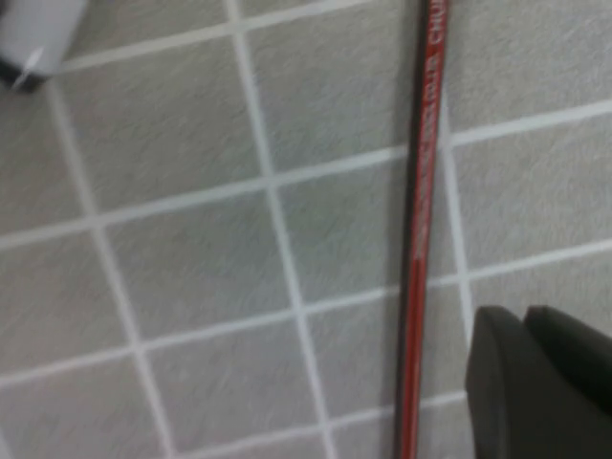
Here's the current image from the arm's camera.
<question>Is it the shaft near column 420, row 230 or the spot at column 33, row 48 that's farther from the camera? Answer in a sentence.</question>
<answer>Between the shaft near column 420, row 230 and the spot at column 33, row 48, the object deeper in the scene is the shaft near column 420, row 230.</answer>
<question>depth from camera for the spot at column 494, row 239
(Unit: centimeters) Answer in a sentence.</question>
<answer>The depth of the spot at column 494, row 239 is 17.6 cm.</answer>
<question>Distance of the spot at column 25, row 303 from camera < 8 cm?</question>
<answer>no</answer>
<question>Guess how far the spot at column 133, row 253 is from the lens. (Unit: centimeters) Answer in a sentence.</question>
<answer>In camera coordinates, the spot at column 133, row 253 has a depth of 17.2 cm.</answer>
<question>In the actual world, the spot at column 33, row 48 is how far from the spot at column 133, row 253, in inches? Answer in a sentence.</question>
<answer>The estimated distance from the spot at column 133, row 253 to the spot at column 33, row 48 is 2.4 in.</answer>
